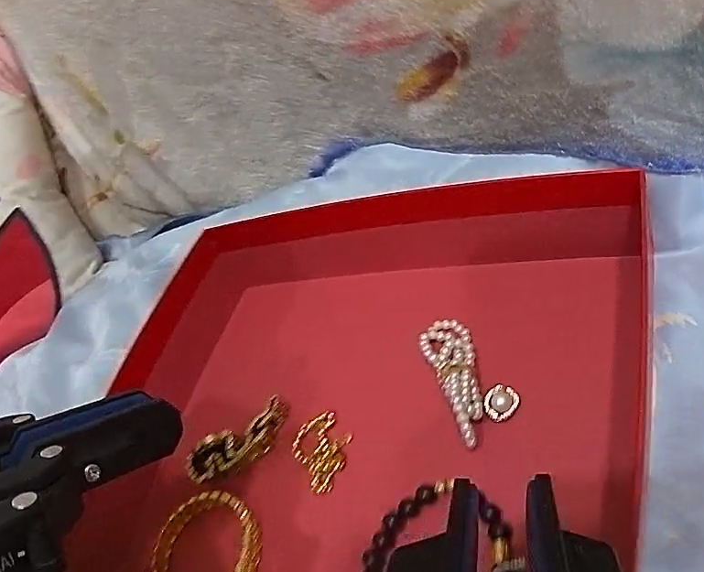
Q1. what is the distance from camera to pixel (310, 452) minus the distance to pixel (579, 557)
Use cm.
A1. about 16.2 cm

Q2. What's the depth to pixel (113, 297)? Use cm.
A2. about 42.1 cm

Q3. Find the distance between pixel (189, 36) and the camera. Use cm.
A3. about 31.7 cm

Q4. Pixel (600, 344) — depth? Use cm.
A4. about 20.9 cm

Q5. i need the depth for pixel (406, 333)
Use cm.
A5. about 26.2 cm

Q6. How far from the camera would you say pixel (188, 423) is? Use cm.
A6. about 29.2 cm

